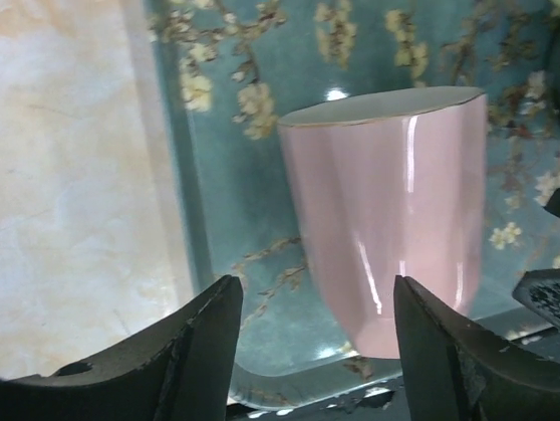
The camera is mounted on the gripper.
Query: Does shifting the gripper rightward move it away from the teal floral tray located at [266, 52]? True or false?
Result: true
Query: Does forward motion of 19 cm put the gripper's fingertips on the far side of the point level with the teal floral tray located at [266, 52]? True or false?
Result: true
